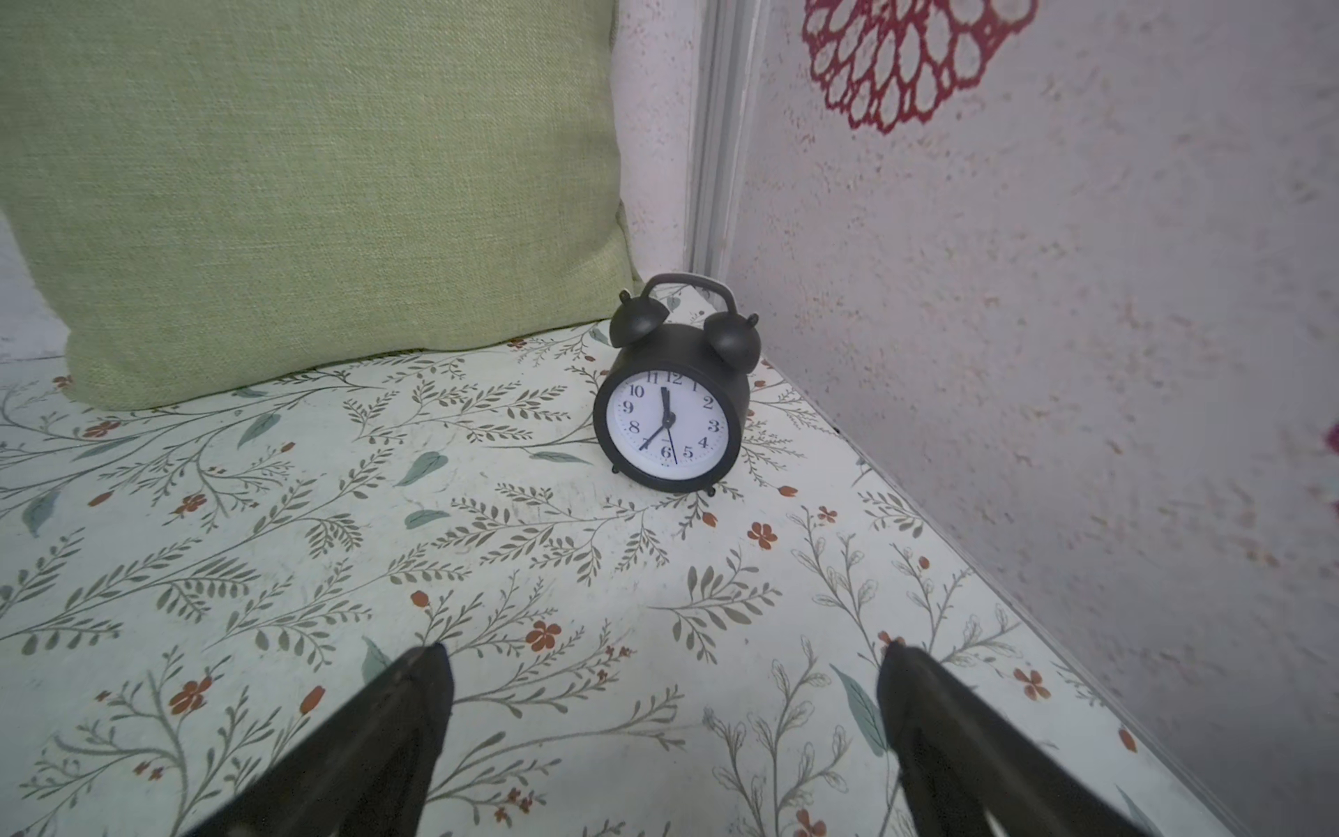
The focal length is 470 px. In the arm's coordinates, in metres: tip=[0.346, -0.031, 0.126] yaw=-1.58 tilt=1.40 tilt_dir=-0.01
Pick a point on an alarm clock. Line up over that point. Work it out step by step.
Alarm clock: at (671, 421)
Spot straight below the gripper: below the image
Gap right in the image ≈ 0.004 m
Gap up in the image ≈ 0.166 m
Image right, in the arm's axes = (cos(yaw), sin(yaw)) = (cos(-1.58), sin(-1.58)) = (-0.009, -1.000)
Image up, in the arm's axes = (-sin(yaw), cos(yaw)) = (1.000, -0.009)
Move = gap right * image right + gap up * image up = 0.004 * (-0.009, -1.000) + 0.166 * (1.000, -0.009) = (0.166, -0.005) m
New position = tip + move = (0.346, -0.031) + (0.166, -0.005) = (0.512, -0.036) m
Length of the move = sqrt(0.166^2 + (-0.005)^2) = 0.166 m
Already lined up (within 0.02 m)? 0.166 >= 0.02, so no
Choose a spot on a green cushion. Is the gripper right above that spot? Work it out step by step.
Green cushion: at (312, 181)
Spot straight below the gripper: below the image
Gap right in the image ≈ -0.214 m
Gap up in the image ≈ 0.252 m
Image right, in the arm's axes = (cos(yaw), sin(yaw)) = (cos(-1.58), sin(-1.58)) = (-0.009, -1.000)
Image up, in the arm's axes = (-sin(yaw), cos(yaw)) = (1.000, -0.009)
Move = gap right * image right + gap up * image up = -0.214 * (-0.009, -1.000) + 0.252 * (1.000, -0.009) = (0.254, 0.212) m
New position = tip + move = (0.346, -0.031) + (0.254, 0.212) = (0.600, 0.181) m
Length of the move = sqrt(0.254^2 + 0.212^2) = 0.331 m
Lined up (within 0.02 m)? 0.331 >= 0.02, so no
